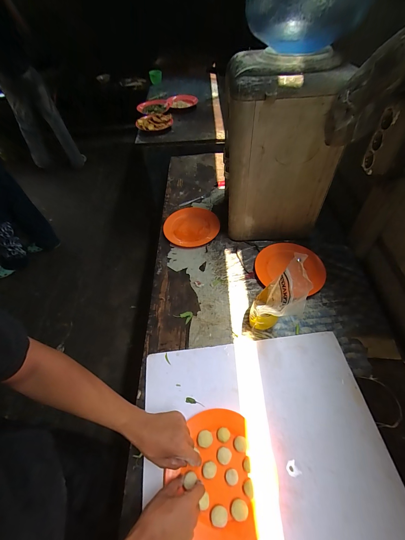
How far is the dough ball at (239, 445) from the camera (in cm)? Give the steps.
Endpoints: (240, 435), (240, 452)
Real size: about 3.7 cm
Apparent size = 452 - 435 = 17 px
Focal length: about 230 px
Depth = focal length * real size / apparent size = 230 * 3.7 / 17 = 50.1 cm
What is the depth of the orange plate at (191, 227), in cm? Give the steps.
Endpoints: (162, 227), (220, 227)
Real size: about 22.7 cm
Apparent size = 220 - 162 = 58 px
Depth = focal length * real size / apparent size = 230 * 22.7 / 58 = 90.0 cm
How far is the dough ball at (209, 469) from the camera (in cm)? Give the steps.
Endpoints: (209, 460), (209, 479)
Real size: about 3.9 cm
Apparent size = 479 - 460 = 19 px
Depth = focal length * real size / apparent size = 230 * 3.9 / 19 = 47.2 cm
